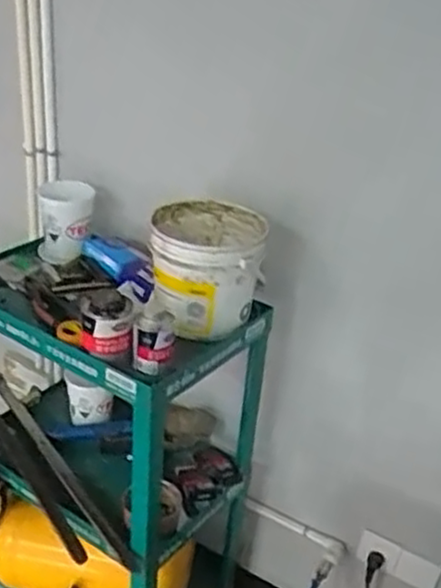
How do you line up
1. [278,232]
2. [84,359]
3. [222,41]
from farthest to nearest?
[278,232] → [84,359] → [222,41]

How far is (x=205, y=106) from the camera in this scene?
1.221m

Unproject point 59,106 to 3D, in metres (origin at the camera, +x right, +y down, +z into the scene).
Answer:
(-0.340, -0.392, 1.558)

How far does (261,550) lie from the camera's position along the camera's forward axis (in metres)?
1.730

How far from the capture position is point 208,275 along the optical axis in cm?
124.6

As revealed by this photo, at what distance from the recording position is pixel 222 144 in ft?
4.236

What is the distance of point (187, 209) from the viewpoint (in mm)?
1382

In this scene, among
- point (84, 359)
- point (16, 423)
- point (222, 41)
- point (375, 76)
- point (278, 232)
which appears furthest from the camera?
point (16, 423)

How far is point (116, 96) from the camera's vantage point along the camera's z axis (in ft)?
4.643

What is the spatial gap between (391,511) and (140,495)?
23.14 inches

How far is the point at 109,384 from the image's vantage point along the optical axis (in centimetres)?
117.7

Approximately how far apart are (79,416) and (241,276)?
0.607 metres

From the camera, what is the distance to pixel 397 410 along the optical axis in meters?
1.452

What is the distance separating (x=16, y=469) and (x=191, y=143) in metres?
0.747

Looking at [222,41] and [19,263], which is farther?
[19,263]

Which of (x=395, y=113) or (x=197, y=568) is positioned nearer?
(x=395, y=113)

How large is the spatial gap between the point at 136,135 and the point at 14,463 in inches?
28.59

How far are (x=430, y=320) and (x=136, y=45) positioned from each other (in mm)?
696

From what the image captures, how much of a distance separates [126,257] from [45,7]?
1.682 ft

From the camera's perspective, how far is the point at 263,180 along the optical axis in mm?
1304

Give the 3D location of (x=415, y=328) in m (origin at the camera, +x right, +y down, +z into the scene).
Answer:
(0.350, 0.062, 1.311)

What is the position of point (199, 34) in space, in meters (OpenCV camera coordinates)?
(-0.032, -0.381, 1.105)

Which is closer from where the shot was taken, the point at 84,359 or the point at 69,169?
the point at 84,359
